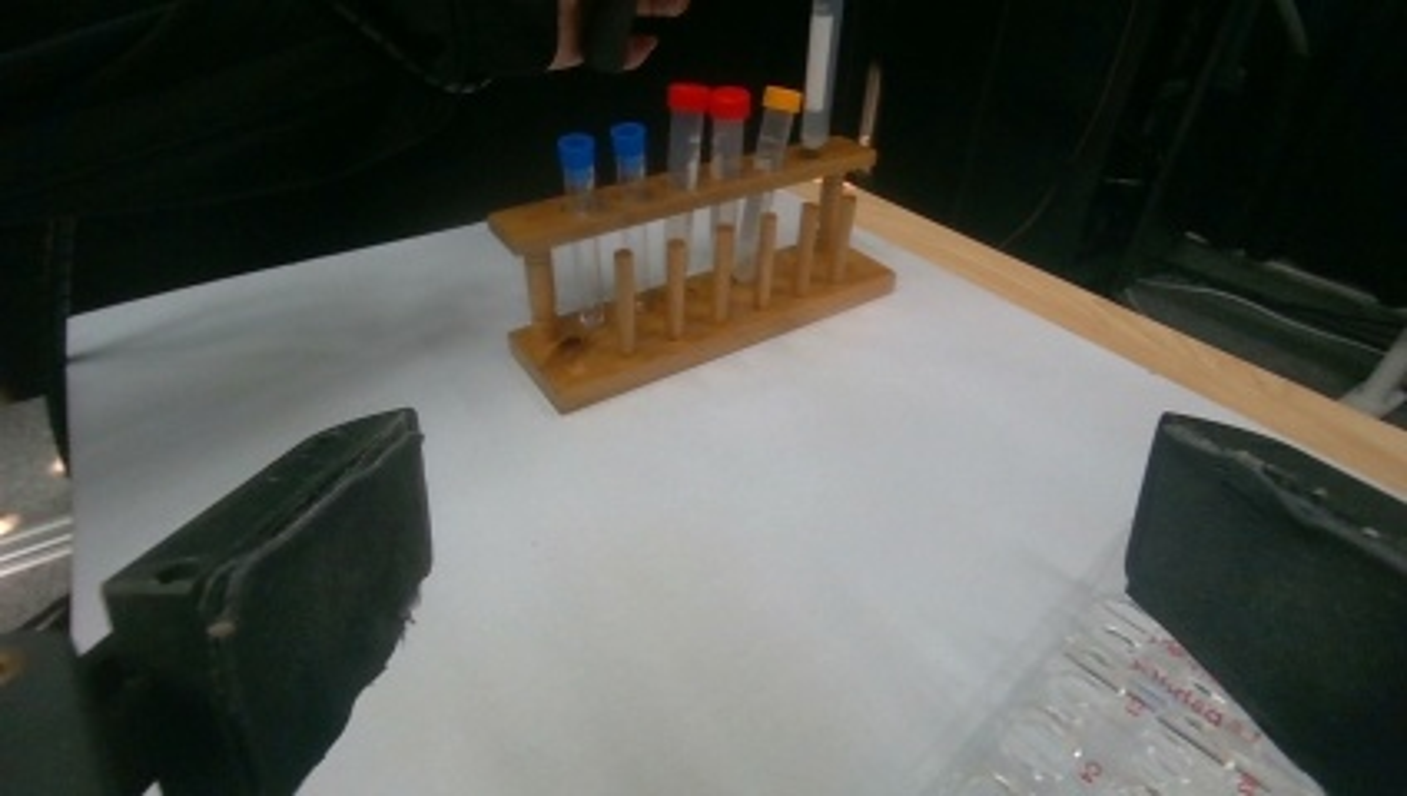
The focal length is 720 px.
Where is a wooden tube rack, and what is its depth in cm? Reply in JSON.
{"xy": [685, 323], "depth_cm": 41.2}
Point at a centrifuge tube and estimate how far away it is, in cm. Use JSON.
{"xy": [817, 127], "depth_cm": 42.7}
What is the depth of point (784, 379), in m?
0.396
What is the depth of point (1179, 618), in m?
0.081
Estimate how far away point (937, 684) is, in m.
0.252
